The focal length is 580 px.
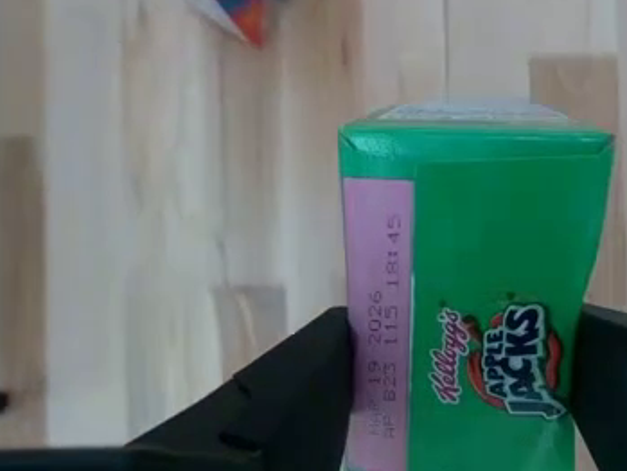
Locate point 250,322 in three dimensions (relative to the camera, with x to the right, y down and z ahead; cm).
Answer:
(-3.2, 4.6, 31.7)

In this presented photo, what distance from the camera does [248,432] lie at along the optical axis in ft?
0.204

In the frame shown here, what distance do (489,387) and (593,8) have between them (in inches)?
10.61

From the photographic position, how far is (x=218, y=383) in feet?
1.047

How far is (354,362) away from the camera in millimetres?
99

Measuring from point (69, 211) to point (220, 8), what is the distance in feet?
0.466

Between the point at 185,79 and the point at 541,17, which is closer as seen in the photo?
the point at 541,17

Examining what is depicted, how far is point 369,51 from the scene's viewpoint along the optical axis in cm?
30.9

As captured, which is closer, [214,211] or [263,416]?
[263,416]

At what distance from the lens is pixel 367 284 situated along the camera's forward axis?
96mm

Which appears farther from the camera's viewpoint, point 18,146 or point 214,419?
point 18,146

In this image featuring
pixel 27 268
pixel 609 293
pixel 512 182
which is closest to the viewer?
pixel 512 182

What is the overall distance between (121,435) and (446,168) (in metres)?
0.294

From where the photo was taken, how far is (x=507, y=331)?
91 mm

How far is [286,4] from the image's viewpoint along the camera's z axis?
315 millimetres

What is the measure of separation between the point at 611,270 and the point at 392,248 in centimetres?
23.7

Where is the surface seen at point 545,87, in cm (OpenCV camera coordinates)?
(12.2, -7.8, 29.1)

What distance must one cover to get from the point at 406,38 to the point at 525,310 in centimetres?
24.6

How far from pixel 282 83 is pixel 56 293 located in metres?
0.167

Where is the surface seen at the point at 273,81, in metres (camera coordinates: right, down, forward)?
(-0.020, -0.082, 0.318)

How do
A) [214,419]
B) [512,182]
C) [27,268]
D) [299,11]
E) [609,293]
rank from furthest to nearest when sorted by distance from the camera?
[27,268]
[299,11]
[609,293]
[512,182]
[214,419]

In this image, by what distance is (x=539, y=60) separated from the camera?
0.957 ft

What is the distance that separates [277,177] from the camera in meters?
0.316
